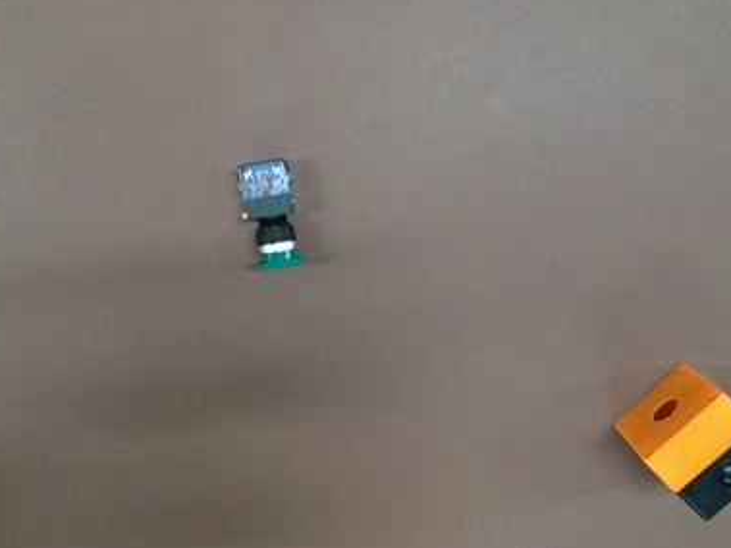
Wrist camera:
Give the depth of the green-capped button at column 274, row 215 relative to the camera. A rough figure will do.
The green-capped button at column 274, row 215 sits about 54cm away.
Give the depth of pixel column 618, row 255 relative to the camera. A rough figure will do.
Pixel column 618, row 255 sits about 56cm away.
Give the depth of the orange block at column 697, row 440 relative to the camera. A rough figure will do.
The orange block at column 697, row 440 sits about 51cm away.
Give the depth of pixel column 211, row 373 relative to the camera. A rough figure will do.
Pixel column 211, row 373 sits about 59cm away.
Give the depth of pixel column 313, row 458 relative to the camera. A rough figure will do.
Pixel column 313, row 458 sits about 60cm away.
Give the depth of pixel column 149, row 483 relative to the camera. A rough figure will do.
Pixel column 149, row 483 sits about 61cm away.
